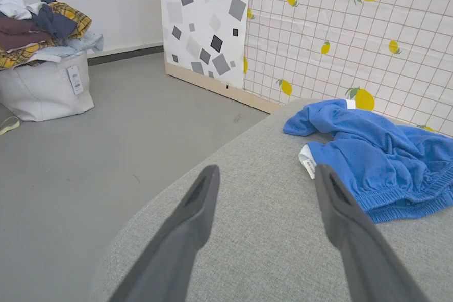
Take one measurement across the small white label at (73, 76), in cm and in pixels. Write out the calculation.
True span ≈ 10.8 cm
Edges: (71, 66), (78, 93)
Apparent span = sqrt((78 - 71)^2 + (93 - 66)^2) = 28 px
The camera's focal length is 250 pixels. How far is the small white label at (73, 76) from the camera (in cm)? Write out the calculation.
Distance from the camera = focal length * true span / apparent span = 250 * 10.8 / 28 = 96.4 cm
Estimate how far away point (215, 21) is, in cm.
114.1
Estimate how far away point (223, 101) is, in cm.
130.4
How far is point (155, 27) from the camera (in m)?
1.73
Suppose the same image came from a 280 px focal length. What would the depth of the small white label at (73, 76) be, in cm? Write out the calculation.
Distance from the camera = focal length * true span / apparent span = 280 * 10.8 / 28 = 108.0 cm
